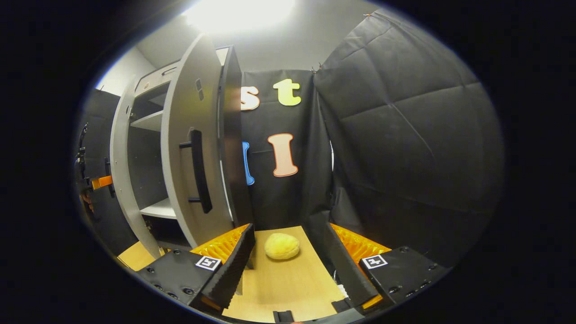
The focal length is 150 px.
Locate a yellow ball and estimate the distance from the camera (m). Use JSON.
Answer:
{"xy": [282, 245], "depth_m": 0.567}

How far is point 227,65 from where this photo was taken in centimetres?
36.1

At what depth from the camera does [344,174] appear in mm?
831

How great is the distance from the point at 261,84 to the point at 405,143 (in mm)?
1054

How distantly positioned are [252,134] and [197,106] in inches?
28.43

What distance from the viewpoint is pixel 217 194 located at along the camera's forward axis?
13.28 inches

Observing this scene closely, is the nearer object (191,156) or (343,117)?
(191,156)

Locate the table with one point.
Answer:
(288, 283)

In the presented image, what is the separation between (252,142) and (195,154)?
0.788m

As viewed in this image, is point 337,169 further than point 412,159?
Yes

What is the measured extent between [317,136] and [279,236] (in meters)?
0.760

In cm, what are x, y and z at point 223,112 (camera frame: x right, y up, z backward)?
(-19.7, 18.0, -37.8)

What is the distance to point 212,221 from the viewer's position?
0.260m

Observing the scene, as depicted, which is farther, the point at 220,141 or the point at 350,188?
the point at 350,188

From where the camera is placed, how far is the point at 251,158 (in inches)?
37.14

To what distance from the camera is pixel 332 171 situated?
95.5cm

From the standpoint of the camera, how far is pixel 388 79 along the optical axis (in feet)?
1.095

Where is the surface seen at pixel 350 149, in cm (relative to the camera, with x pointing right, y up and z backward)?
(32.0, 9.4, -70.1)

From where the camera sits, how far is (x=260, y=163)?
0.958 m
